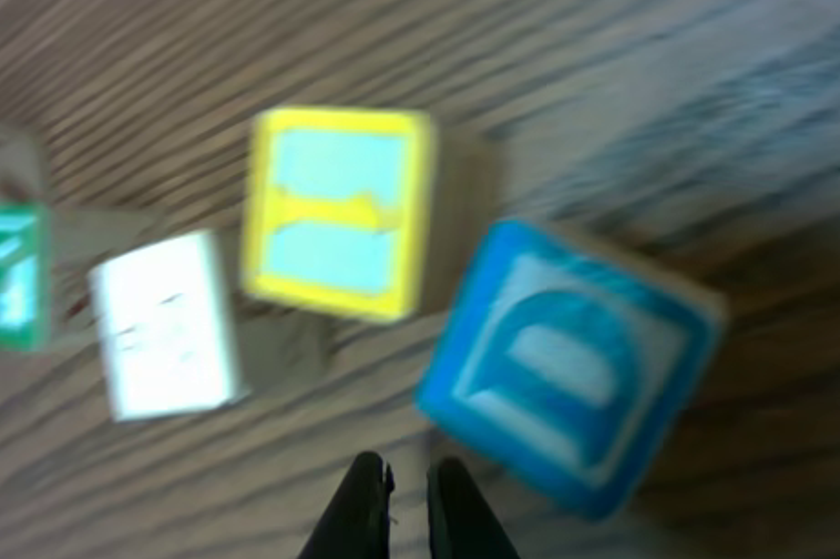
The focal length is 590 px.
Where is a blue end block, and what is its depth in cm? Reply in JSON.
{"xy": [582, 334], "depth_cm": 7.3}
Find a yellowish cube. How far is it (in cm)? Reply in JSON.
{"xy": [343, 161], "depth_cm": 8.6}
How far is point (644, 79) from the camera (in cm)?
9.7
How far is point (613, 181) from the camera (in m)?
0.100
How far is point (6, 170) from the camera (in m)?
0.157
